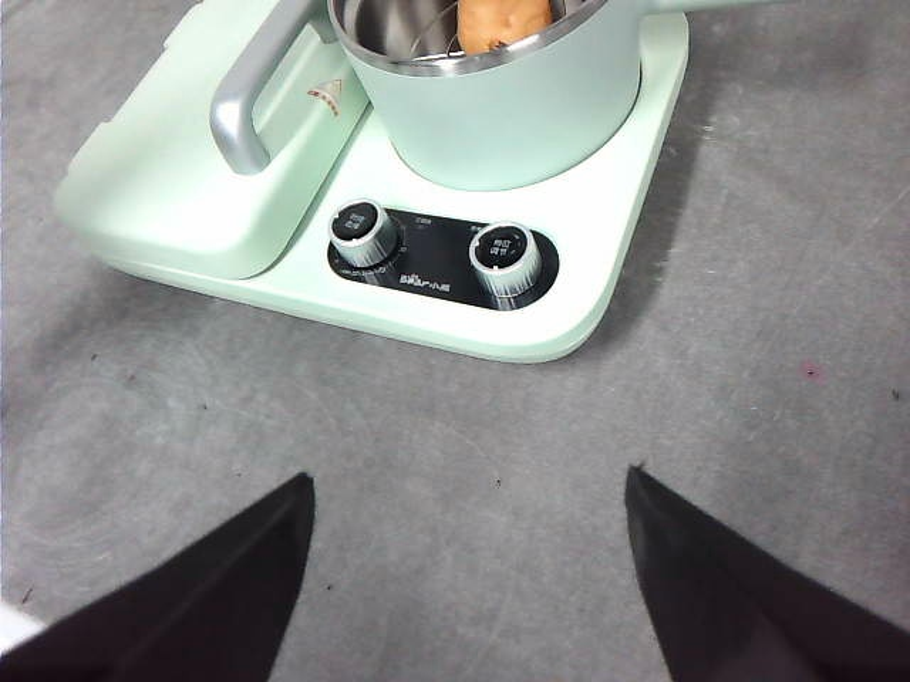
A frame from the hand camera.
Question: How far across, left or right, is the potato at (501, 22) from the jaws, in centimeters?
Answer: 1.7 cm to the right

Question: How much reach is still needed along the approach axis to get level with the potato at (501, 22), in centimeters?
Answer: around 25.9 cm

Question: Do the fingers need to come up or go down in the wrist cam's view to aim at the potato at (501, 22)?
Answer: up

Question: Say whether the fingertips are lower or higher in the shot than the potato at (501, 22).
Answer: lower

